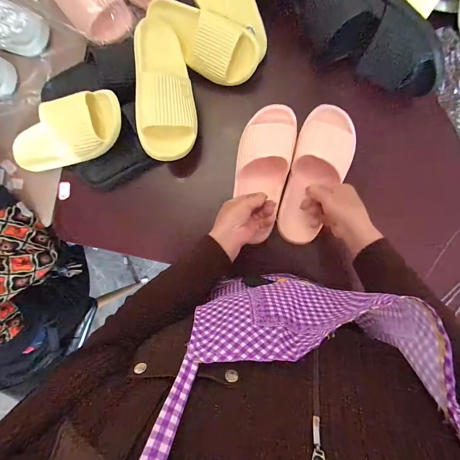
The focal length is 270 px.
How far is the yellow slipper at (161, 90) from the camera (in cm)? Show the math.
Edge pixels: (161, 20), (164, 161)
Physical size across the line of sight ~ 25.2 cm
Size in pixels = sqrt((164 - 161)**2 + (161 - 20)**2) = 141 px
Distance = focal length * physical size / size in pixels = 270 * 25.2 / 141 = 48.3 cm
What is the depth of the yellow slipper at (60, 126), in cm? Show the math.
Edge pixels: (12, 146), (121, 116)
Physical size across the line of sight ~ 21.5 cm
Size in pixels = sqrt((121 - 12)**2 + (146 - 116)**2) = 113 px
Distance = focal length * physical size / size in pixels = 270 * 21.5 / 113 = 51.4 cm
